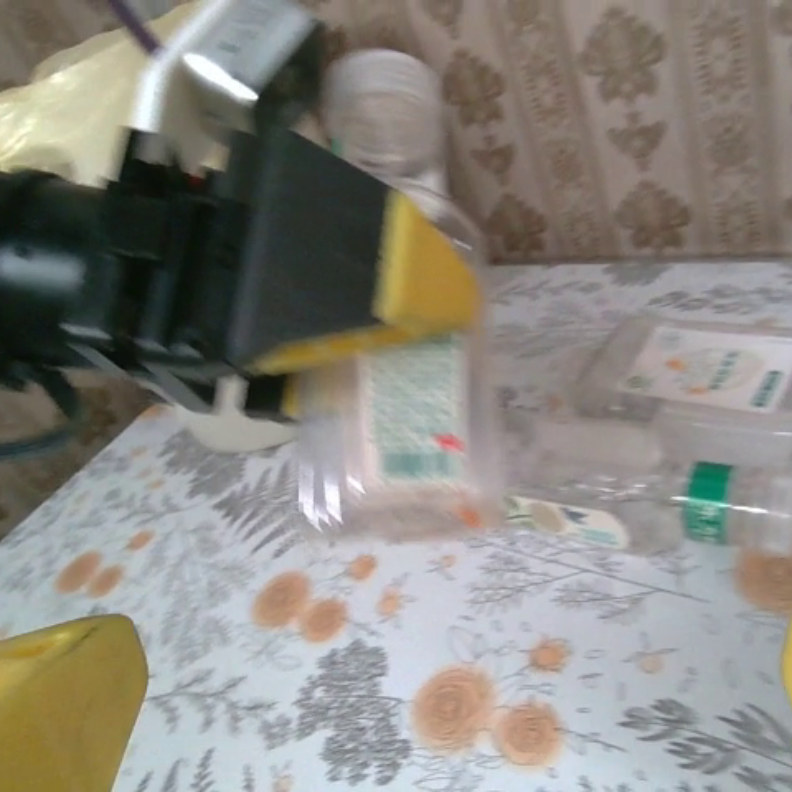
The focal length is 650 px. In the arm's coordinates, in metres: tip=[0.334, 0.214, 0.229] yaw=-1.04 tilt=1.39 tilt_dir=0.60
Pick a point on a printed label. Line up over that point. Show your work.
Printed label: pixel (705, 510)
Spot straight below the gripper: below the image
Offset right in the image ~ 0.061 m
Offset up in the image ~ 0.155 m
Image right, in the arm's axes = (cos(yaw), sin(yaw)) = (cos(-1.04), sin(-1.04)) = (0.506, -0.862)
Image up, in the arm's axes = (-sin(yaw), cos(yaw)) = (0.862, 0.506)
Move = offset right * image right + offset up * image up = 0.061 * (0.506, -0.862) + 0.155 * (0.862, 0.506) = (0.164, 0.026) m
Goal = tip + move = (0.334, 0.214) + (0.164, 0.026) = (0.498, 0.240) m
Distance to move = sqrt(0.164**2 + 0.026**2) = 0.166 m
Lined up before moving (within 0.02 m)? 0.166 >= 0.02, so no
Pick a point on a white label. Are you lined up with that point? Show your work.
White label: pixel (698, 367)
Spot straight below the gripper: below the image
Offset right in the image ~ 0.086 m
Offset up in the image ~ 0.244 m
Image right, in the arm's axes = (cos(yaw), sin(yaw)) = (cos(-1.04), sin(-1.04)) = (0.506, -0.862)
Image up, in the arm's axes = (-sin(yaw), cos(yaw)) = (0.862, 0.506)
Move = offset right * image right + offset up * image up = 0.086 * (0.506, -0.862) + 0.244 * (0.862, 0.506) = (0.254, 0.049) m
Goal = tip + move = (0.334, 0.214) + (0.254, 0.049) = (0.588, 0.263) m
Distance to move = sqrt(0.254**2 + 0.049**2) = 0.259 m
Lined up (within 0.02 m)? 0.259 >= 0.02, so no
